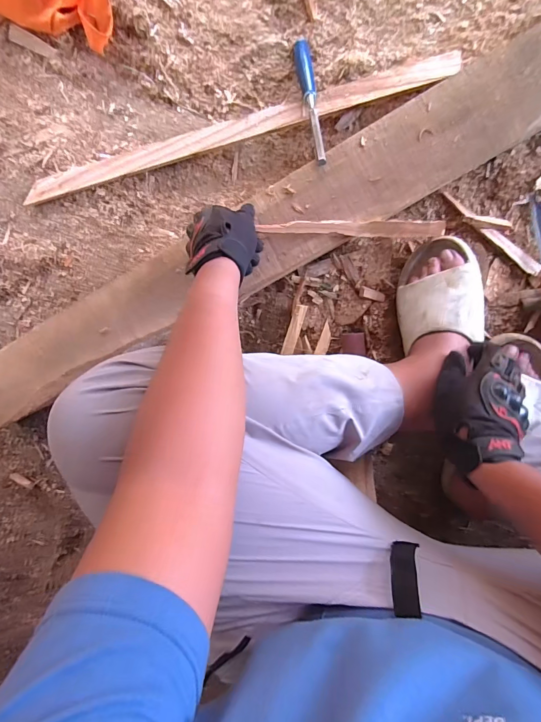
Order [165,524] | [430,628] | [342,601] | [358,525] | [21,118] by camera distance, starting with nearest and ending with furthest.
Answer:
[165,524]
[430,628]
[342,601]
[358,525]
[21,118]

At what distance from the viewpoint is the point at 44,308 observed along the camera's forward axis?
0.65 m

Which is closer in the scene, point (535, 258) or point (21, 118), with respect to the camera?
point (535, 258)

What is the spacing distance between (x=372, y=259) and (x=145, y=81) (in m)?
0.48

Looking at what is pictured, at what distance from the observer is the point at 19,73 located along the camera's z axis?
1.991 ft

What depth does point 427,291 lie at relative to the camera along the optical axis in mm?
514

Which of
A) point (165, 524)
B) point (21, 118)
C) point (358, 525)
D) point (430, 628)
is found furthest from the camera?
point (21, 118)

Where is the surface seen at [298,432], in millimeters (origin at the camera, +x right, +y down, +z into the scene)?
(31, 80, 398)

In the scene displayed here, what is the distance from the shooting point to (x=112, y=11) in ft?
1.86

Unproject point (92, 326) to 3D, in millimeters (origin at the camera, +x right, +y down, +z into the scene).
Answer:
(-289, -57, 585)

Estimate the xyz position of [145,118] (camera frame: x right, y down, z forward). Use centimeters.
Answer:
(-21.2, -41.0, 61.0)

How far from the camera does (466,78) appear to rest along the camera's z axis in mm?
486

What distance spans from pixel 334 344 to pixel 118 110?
1.785 feet

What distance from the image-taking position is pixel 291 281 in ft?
1.95

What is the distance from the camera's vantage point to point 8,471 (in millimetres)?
692

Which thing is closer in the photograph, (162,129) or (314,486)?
(314,486)

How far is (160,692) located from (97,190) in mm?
670

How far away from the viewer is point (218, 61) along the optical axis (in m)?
0.59

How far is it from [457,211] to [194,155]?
1.410ft

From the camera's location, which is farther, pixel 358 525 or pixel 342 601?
pixel 358 525

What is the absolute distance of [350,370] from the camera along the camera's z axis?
45.4cm

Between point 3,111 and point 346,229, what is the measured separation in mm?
616

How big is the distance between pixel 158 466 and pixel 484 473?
1.021 ft
